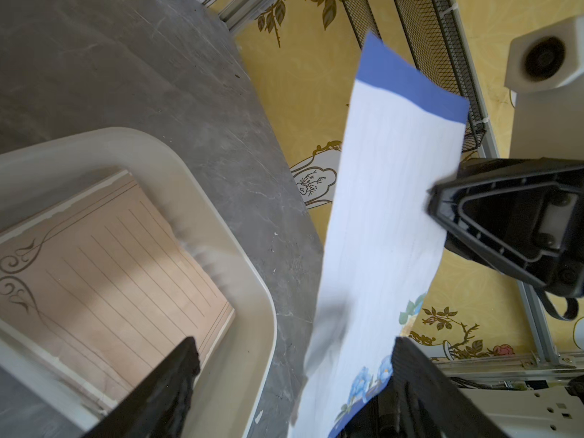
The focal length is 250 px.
Q1. Let me check the distance from pixel <84, 299> to pixel <238, 106>. (in centimetres)
A1. 39.7 centimeters

Q2. So how far away from us is pixel <150, 58> in this picture (centimetres)?
A2. 31.9 centimeters

Q3. Tell me how far into the scene pixel <502, 299> sits, measured from the camera. (in centimetres)
A3. 60.7 centimeters

Q4. Depth of pixel <393, 198> from the viewer (centimetres)?
A4. 8.8 centimeters

Q5. How far is it from pixel <150, 58> over to pixel <372, 79> (centimetres)?
A5. 36.7 centimeters

Q6. the depth at pixel <84, 299> (centimetres)?
A6. 18.1 centimeters

Q7. What's the camera depth reading for pixel <238, 106> (centimetres)?
A7. 47.4 centimeters

